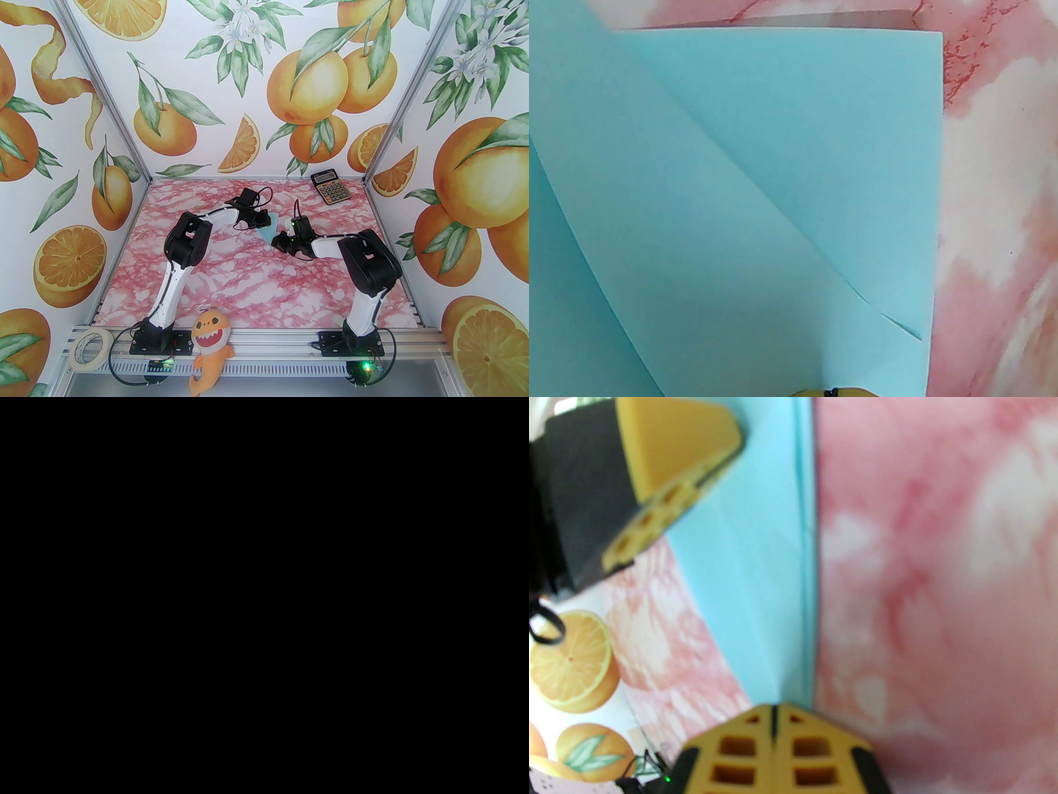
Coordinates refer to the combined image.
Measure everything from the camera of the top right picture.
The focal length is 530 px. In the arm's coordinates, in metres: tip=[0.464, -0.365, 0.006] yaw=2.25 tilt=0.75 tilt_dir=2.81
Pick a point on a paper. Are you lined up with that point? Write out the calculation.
Paper: pixel (654, 217)
Where the gripper would land if it went straight down: (799, 394)
Gap right in the image ≈ -0.026 m
Gap up in the image ≈ 0.039 m
Image right, in the arm's axes = (cos(yaw), sin(yaw)) = (cos(2.25), sin(2.25)) = (-0.628, 0.778)
Image up, in the arm's axes = (-sin(yaw), cos(yaw)) = (-0.778, -0.628)
Move = gap right · image right + gap up · image up = -0.026 · (-0.628, 0.778) + 0.039 · (-0.778, -0.628) = (-0.014, -0.045) m
Goal = tip + move = (0.464, -0.365) + (-0.014, -0.045) = (0.450, -0.410) m
Distance to move = √((-0.014)² + (-0.045)²) = 0.047 m
Lined up (within 0.02 m)? 0.047 ≥ 0.02, so no
